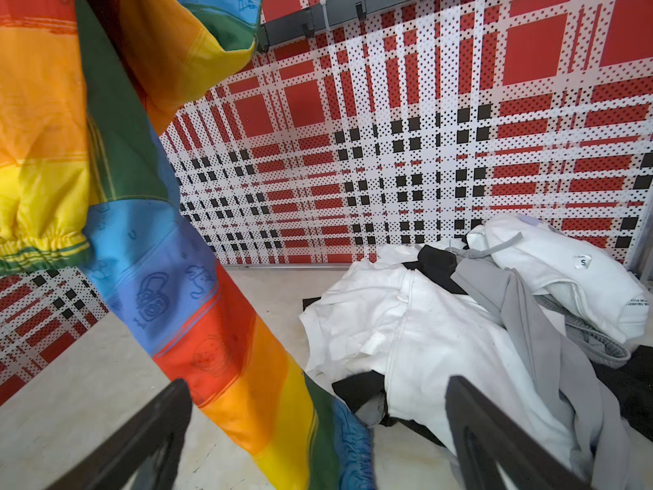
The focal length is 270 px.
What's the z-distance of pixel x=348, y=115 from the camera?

51.5 centimetres

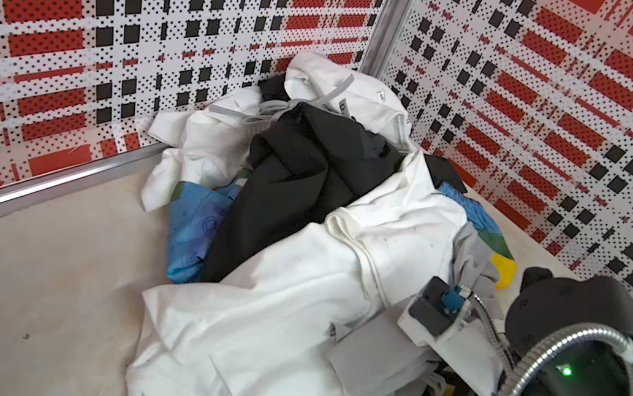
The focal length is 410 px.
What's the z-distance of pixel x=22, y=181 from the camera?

48.5 centimetres

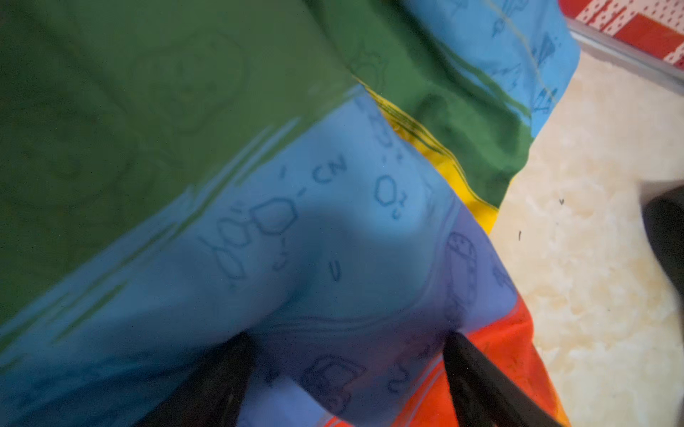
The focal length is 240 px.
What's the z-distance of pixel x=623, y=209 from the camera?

19.8 centimetres

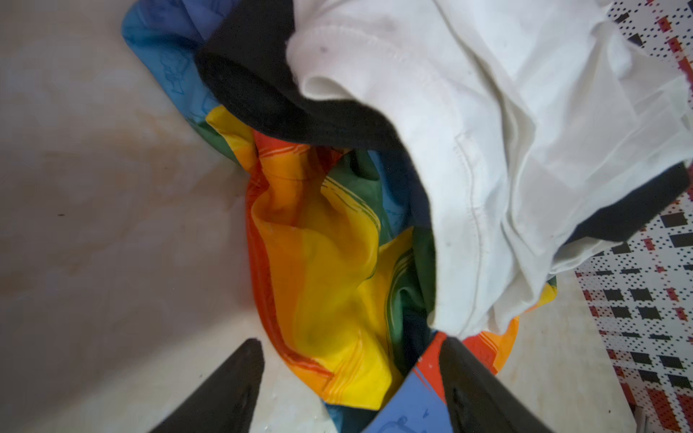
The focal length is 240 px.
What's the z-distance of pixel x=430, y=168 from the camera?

10.5 centimetres

